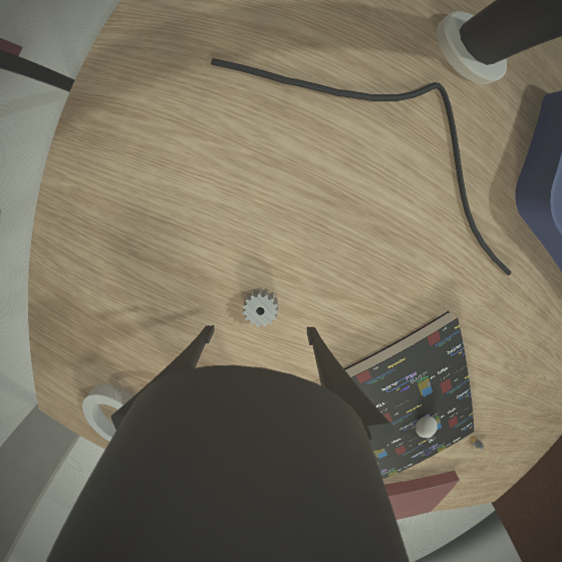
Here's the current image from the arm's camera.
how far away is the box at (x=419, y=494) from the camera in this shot 36.5 cm
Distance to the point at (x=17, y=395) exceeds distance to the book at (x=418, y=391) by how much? 111.7 cm
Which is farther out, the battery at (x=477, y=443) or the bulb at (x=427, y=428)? the battery
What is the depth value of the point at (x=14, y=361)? 129.2 cm
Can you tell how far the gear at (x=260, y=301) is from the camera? 25.0 cm
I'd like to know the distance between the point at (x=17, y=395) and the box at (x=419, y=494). 267.6 cm
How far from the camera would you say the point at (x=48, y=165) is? 21.7 cm
